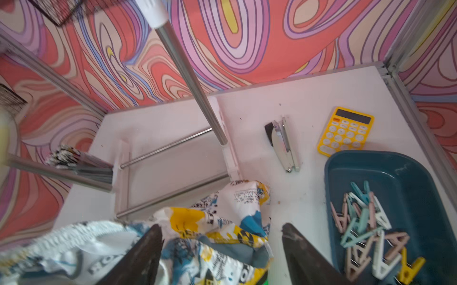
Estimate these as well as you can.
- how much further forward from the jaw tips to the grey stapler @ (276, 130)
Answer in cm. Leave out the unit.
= 37.4
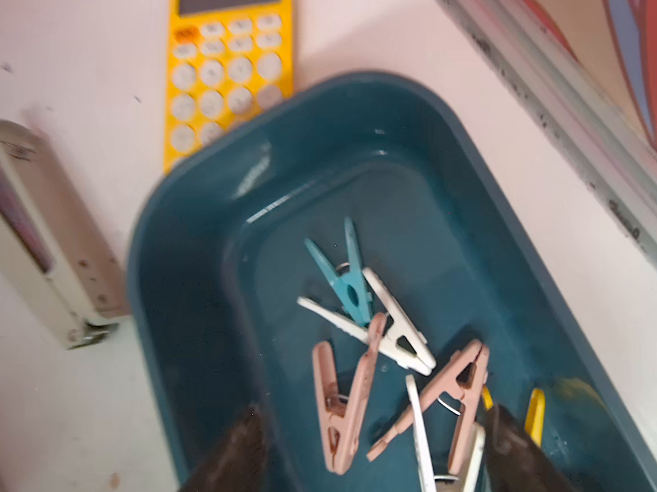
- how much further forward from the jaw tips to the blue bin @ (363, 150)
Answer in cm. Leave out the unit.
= 15.8
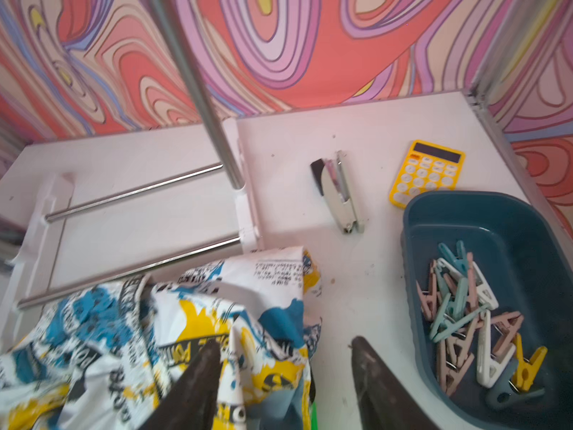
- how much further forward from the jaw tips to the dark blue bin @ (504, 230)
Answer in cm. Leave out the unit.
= 23.6
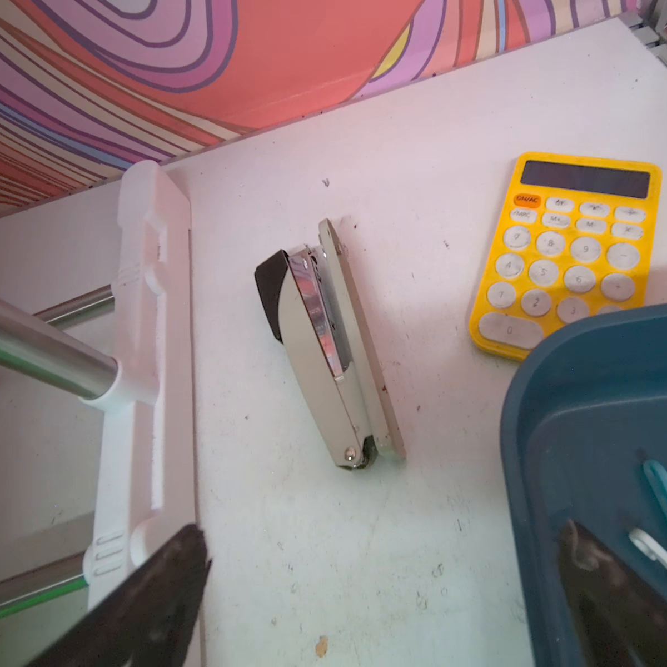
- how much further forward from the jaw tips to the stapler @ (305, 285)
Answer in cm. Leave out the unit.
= 16.2
